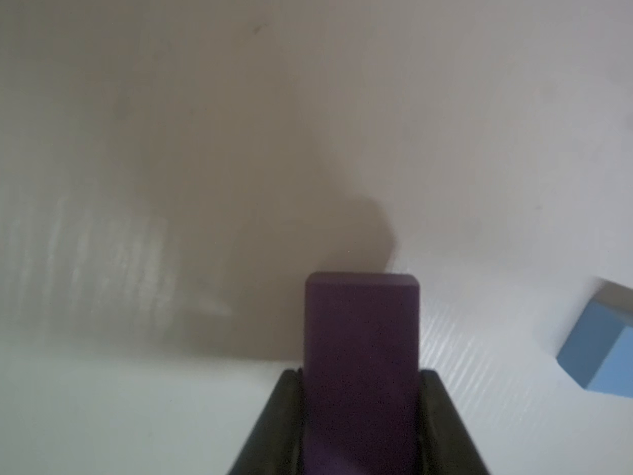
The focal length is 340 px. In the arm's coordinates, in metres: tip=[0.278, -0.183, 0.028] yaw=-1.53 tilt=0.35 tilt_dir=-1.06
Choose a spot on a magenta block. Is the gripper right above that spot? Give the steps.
Magenta block: at (362, 307)
Going straight down, the gripper lands at: (361, 388)
Offset right in the picture ≈ -0.001 m
Offset up in the picture ≈ 0.027 m
Picture right, in the arm's axes = (cos(yaw), sin(yaw)) = (cos(-1.53), sin(-1.53)) = (0.041, -0.999)
Picture up, in the arm's axes = (-sin(yaw), cos(yaw)) = (0.999, 0.041)
Move = offset right × picture right + offset up × picture up = -0.001 × (0.041, -0.999) + 0.027 × (0.999, 0.041) = (0.027, 0.002) m
Target = tip + move = (0.278, -0.183) + (0.027, 0.002) = (0.305, -0.181) m
Distance to move = √(0.027² + 0.002²) = 0.027 m
Lined up (within 0.02 m)? 0.027 ≥ 0.02, so no
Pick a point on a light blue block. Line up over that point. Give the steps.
Light blue block: at (626, 354)
Going straight down, the gripper lands at: (361, 388)
Offset right in the picture ≈ 0.100 m
Offset up in the picture ≈ -0.013 m (as if seen from straight overhead; perspective puts the point's pixel above the landing spot)
Picture right, in the arm's axes = (cos(yaw), sin(yaw)) = (cos(-1.53), sin(-1.53)) = (0.041, -0.999)
Picture up, in the arm's axes = (-sin(yaw), cos(yaw)) = (0.999, 0.041)
Move = offset right × picture right + offset up × picture up = 0.100 × (0.041, -0.999) + (-0.013) × (0.999, 0.041) = (-0.009, -0.100) m
Target = tip + move = (0.278, -0.183) + (-0.009, -0.100) = (0.269, -0.283) m
Distance to move = √((-0.009)² + (-0.100)²) = 0.100 m
Already lined up (within 0.02 m)? 0.100 ≥ 0.02, so no
